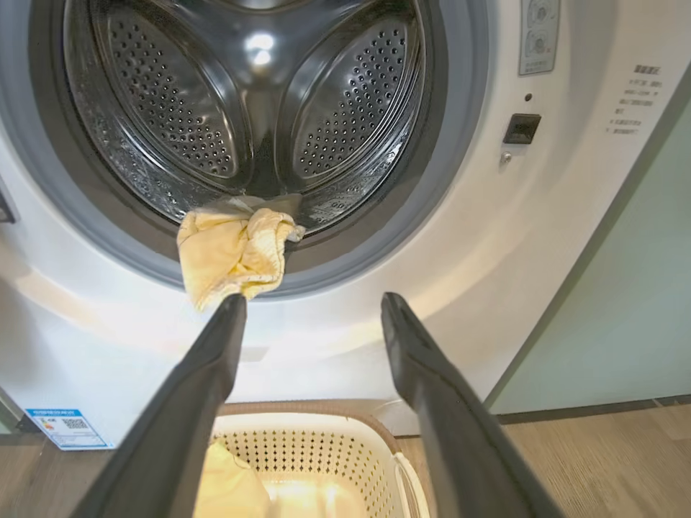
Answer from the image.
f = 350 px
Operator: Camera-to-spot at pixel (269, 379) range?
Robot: ~409 mm.
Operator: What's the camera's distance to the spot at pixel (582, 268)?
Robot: ~355 mm.
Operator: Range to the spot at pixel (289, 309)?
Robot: ~364 mm.
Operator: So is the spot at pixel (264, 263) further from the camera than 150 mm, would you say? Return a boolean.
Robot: True
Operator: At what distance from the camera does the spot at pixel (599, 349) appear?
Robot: ~461 mm.
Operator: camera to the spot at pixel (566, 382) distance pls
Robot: ~506 mm.
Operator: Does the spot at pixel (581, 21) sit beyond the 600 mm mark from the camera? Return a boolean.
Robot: False
